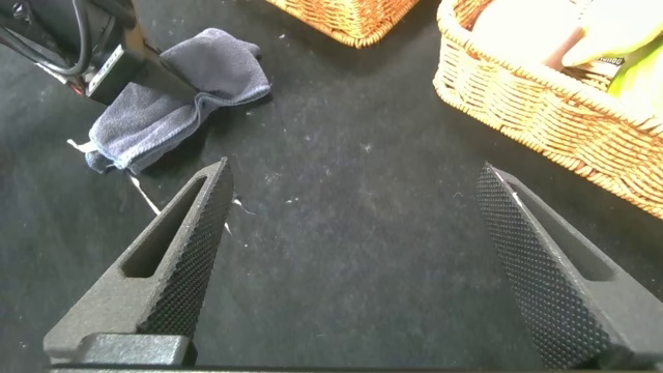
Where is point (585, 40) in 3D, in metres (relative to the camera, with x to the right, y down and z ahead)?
(0.142, -0.083, 0.185)

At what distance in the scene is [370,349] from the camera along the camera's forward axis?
211 millimetres

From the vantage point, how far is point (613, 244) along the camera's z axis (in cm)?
20.1

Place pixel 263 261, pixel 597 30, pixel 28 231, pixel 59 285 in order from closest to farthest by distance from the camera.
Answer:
pixel 597 30 → pixel 263 261 → pixel 59 285 → pixel 28 231

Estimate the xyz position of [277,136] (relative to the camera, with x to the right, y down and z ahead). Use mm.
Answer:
(-46, -47, 294)

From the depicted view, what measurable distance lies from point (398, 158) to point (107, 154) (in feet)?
0.843

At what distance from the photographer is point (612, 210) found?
209 millimetres

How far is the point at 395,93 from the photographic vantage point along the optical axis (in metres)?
0.282

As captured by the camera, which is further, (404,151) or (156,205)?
(156,205)

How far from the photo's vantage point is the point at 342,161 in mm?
269

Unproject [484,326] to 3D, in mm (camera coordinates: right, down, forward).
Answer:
(93, 82, 201)

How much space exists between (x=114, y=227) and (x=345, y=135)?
0.716 feet

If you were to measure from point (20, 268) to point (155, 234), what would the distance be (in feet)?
1.036

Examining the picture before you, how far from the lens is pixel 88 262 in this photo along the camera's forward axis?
11.28 inches

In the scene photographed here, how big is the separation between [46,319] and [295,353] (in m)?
0.216

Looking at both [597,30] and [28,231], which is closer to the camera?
[597,30]

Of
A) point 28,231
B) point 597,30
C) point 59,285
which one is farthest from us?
point 28,231

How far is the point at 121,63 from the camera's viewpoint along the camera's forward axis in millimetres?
256

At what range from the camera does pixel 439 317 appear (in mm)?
209

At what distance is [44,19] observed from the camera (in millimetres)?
234

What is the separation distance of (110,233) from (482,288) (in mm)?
301

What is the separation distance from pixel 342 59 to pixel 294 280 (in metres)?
0.201

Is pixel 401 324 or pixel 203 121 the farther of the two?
pixel 203 121
